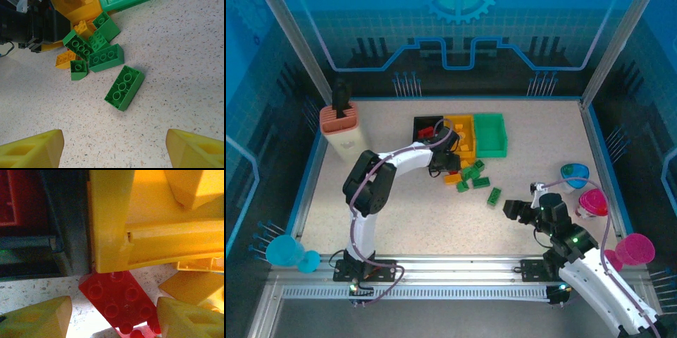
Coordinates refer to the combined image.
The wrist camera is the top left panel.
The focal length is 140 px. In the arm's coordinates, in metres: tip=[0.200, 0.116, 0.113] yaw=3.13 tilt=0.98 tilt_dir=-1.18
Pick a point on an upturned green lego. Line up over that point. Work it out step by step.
Upturned green lego: pixel (124, 87)
Going straight down, the gripper lands at: (156, 140)
Gap right in the picture ≈ -0.036 m
Gap up in the picture ≈ 0.077 m
Picture right, in the arm's axes = (cos(yaw), sin(yaw)) = (cos(3.13), sin(3.13)) = (-1.000, 0.012)
Picture up, in the arm's axes = (-sin(yaw), cos(yaw)) = (-0.012, -1.000)
Move = gap right · picture right + gap up · picture up = -0.036 · (-1.000, 0.012) + 0.077 · (-0.012, -1.000) = (0.035, -0.077) m
Target = tip + move = (0.200, 0.116) + (0.035, -0.077) = (0.235, 0.039) m
Length of the move = √(0.035² + (-0.077)²) = 0.085 m
Already lined up (within 0.02 m)? 0.085 ≥ 0.02, so no
